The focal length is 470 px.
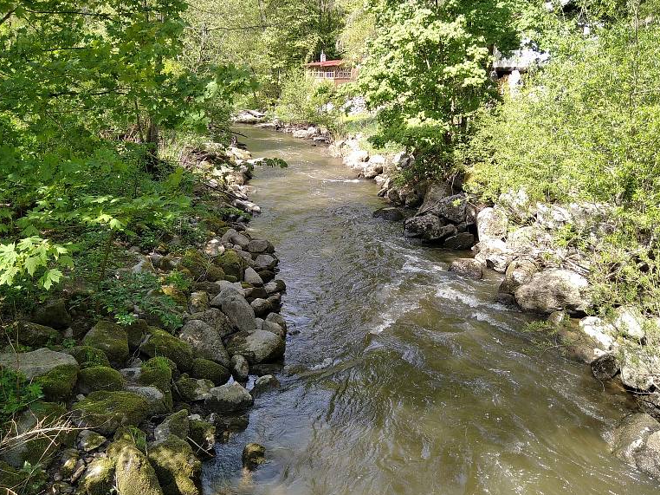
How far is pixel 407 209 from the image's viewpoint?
18493 mm

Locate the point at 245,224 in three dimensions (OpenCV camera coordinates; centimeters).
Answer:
(-281, -75, 1586)

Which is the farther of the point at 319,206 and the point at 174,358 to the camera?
the point at 319,206

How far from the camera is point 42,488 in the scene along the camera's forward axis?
4.44 meters

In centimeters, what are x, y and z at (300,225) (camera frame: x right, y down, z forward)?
(-103, -75, 1646)

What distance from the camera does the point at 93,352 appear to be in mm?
6275

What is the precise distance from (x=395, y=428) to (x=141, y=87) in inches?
221

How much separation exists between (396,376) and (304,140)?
30.6 metres

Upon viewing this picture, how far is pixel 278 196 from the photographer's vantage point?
20.1 metres

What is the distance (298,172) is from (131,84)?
65.6 ft

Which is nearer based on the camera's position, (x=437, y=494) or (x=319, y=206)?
(x=437, y=494)

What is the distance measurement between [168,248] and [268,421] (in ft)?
17.0

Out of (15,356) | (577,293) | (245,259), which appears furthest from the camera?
(245,259)

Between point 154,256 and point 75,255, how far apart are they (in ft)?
8.46

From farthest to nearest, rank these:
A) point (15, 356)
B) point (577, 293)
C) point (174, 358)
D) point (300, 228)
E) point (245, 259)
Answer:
point (300, 228) > point (245, 259) > point (577, 293) > point (174, 358) > point (15, 356)

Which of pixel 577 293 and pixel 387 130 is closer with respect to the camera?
pixel 577 293

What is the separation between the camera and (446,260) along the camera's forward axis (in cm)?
1368

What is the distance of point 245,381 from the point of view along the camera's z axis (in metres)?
7.92

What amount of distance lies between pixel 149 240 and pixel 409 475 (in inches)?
263

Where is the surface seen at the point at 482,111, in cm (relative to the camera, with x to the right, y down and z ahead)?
(524, -469, 1630)

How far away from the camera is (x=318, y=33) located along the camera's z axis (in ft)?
186

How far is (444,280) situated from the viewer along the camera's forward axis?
12152mm

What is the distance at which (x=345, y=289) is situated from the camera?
38.2 feet
